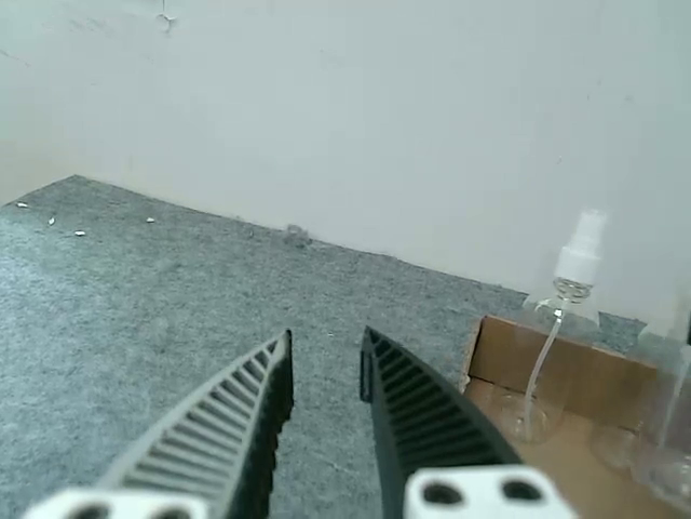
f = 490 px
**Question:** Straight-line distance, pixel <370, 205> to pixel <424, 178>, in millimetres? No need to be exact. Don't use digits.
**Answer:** Sixty-one millimetres.

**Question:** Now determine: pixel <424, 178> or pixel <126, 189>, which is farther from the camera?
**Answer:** Pixel <126, 189>.

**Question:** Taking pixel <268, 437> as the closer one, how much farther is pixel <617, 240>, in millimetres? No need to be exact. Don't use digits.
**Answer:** Three hundred thirty-five millimetres.

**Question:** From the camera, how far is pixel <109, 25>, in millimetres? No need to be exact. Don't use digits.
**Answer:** Four hundred ninety millimetres.

